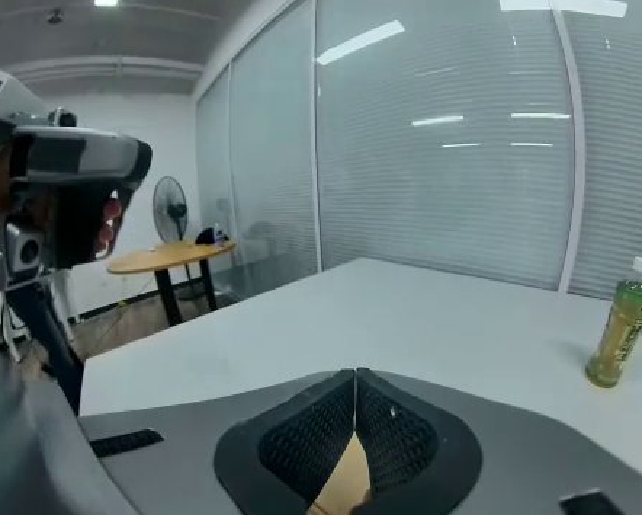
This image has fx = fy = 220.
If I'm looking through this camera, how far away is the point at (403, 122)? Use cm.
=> 74.7 cm.
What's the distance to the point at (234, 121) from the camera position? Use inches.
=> 66.6 in.
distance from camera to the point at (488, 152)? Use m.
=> 0.554 m.
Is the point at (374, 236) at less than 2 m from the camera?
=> Yes.
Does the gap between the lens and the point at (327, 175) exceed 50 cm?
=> Yes.
